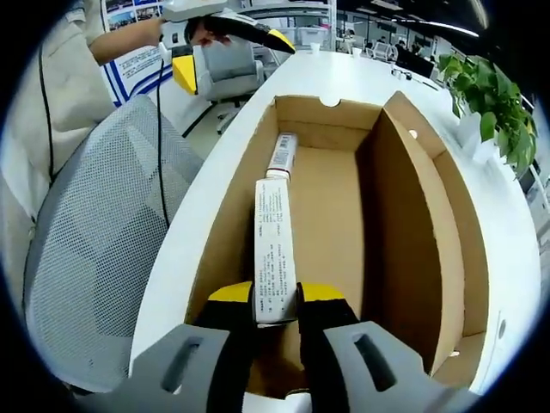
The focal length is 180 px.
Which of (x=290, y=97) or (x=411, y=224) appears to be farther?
(x=290, y=97)

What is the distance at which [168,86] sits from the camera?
122.5 centimetres

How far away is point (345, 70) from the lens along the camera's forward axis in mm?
600

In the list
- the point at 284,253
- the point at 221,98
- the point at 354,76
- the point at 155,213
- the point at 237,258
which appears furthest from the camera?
the point at 221,98

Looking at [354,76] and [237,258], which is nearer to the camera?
[237,258]

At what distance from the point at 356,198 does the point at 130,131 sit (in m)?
0.320

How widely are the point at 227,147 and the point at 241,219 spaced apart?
19.0cm

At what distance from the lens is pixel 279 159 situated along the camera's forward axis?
221 millimetres

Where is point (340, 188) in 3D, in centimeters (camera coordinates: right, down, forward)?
(8.4, -2.0, 22.6)

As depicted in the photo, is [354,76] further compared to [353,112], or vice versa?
[354,76]

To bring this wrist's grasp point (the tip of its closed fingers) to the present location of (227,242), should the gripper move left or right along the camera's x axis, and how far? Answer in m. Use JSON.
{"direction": "left", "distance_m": 0.047}

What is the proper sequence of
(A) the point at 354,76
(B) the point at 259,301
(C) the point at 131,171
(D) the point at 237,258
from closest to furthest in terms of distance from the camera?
(B) the point at 259,301 < (D) the point at 237,258 < (C) the point at 131,171 < (A) the point at 354,76

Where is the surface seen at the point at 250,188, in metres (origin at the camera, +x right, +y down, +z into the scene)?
(-0.024, -0.014, 0.168)

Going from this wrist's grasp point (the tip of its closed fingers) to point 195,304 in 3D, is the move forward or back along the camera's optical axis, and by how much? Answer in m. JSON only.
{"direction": "back", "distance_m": 0.041}

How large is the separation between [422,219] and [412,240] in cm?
2.0

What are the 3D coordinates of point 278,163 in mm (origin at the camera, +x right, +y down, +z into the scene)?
(4, -49, 217)

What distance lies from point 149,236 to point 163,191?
72 mm

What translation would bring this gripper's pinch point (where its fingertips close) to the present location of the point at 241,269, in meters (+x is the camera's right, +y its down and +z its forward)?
(-0.042, 0.004, 0.025)

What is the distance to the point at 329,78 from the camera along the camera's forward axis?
502 mm

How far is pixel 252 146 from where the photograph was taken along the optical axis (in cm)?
16.5

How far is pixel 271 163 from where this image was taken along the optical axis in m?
0.219

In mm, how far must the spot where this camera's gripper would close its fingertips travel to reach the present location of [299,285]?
23

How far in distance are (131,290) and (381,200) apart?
341mm

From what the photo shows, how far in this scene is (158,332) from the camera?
5.30 inches

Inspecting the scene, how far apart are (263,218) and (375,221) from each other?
5.34 inches

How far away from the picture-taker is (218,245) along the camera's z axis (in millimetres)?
117

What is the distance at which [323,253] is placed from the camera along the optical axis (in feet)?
0.588
